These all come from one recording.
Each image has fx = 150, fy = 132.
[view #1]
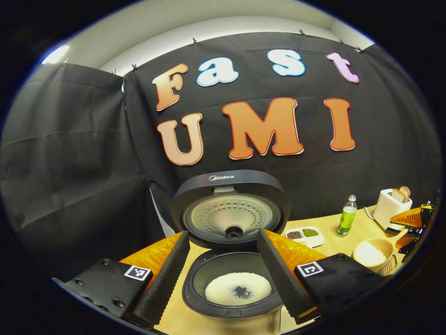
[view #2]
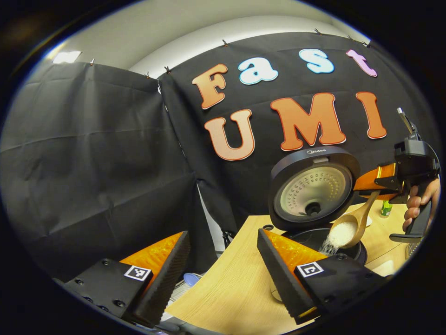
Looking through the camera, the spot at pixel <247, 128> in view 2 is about 80.3 cm away.
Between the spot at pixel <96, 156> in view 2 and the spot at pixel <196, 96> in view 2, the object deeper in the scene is the spot at pixel <196, 96> in view 2.
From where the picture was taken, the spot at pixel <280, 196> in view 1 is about 22.3 cm away.
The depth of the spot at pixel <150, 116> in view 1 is 85.1 cm.
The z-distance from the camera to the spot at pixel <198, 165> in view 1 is 82.0 cm.
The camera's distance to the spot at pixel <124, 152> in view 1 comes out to 80.5 cm.
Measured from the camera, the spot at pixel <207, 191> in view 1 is 22.4 cm away.
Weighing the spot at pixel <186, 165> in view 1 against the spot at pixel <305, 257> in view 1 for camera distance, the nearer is the spot at pixel <305, 257> in view 1.
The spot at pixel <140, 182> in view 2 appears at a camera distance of 66.0 cm.
